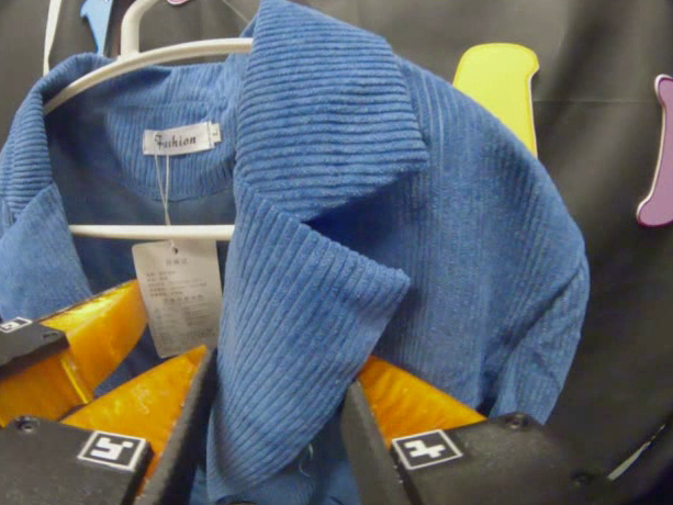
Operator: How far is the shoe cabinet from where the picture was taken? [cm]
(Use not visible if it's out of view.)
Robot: not visible
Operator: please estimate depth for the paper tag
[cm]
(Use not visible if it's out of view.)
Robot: 19.0
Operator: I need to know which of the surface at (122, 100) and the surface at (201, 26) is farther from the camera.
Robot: surface at (201, 26)
